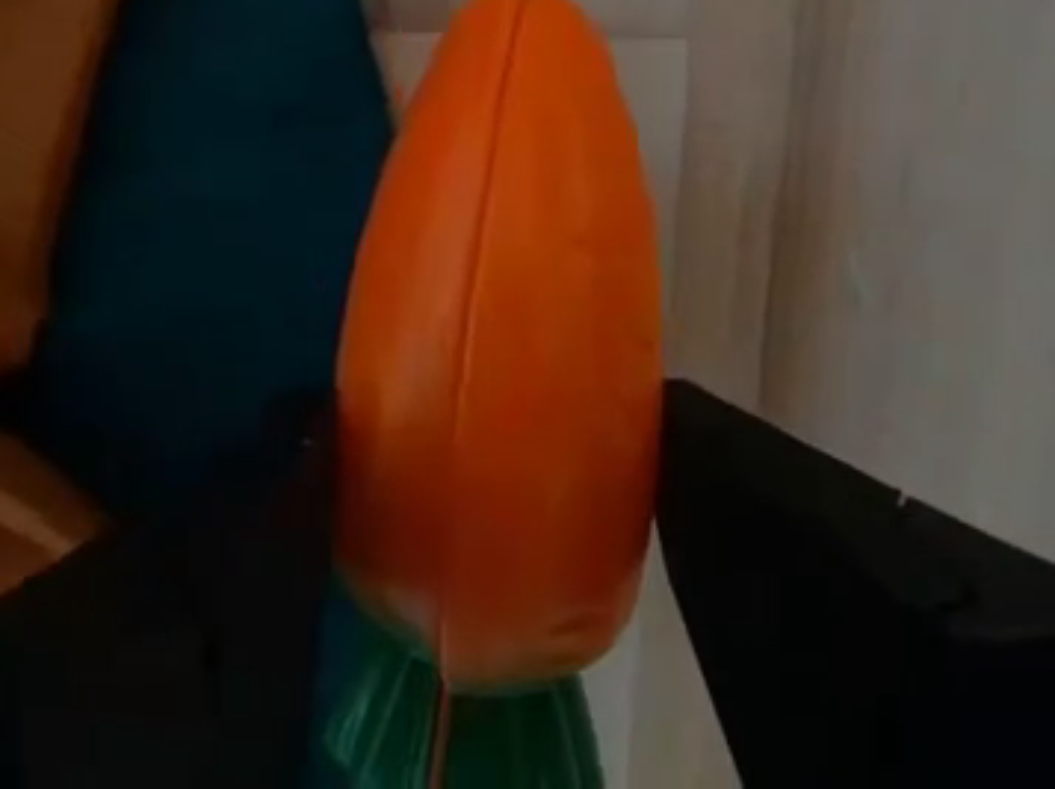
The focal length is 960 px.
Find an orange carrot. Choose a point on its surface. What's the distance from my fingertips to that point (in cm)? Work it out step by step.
Where the fingertips would meet: at (497, 434), depth: about 11.0 cm
Orange carrot: at (497, 329), depth: about 8.7 cm
Ahead = object depth - fingertip depth = 8.7 - 11.0 = -2.3 cm
Right of the fingertips: about -0.2 cm
Down from the fingertips: about -1.3 cm
Straight-line distance = sqrt(ahead^2 + right^2 + down^2) = sqrt((-2.3)^2 + (-0.2)^2 + (-1.3)^2) = 2.6 cm
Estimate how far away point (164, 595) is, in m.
0.060
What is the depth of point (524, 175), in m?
0.089
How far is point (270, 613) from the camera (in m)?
0.073
